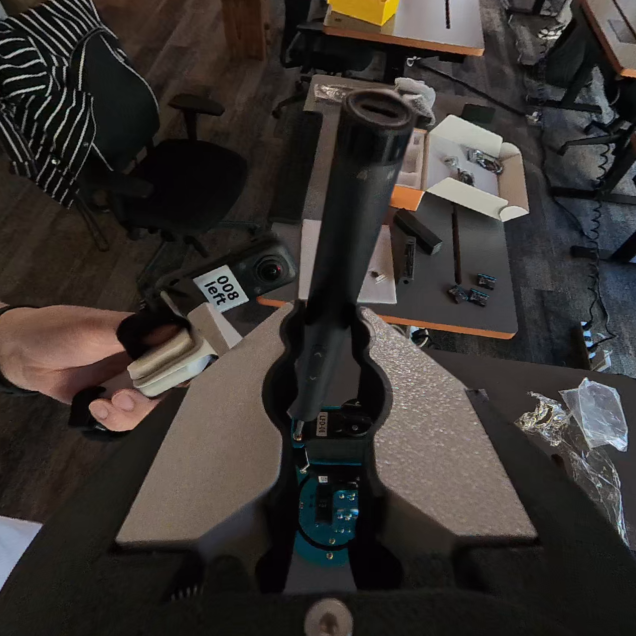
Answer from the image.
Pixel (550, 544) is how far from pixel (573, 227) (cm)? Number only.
281.8
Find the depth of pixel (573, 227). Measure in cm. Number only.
238.1
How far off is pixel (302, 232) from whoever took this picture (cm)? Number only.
128.7
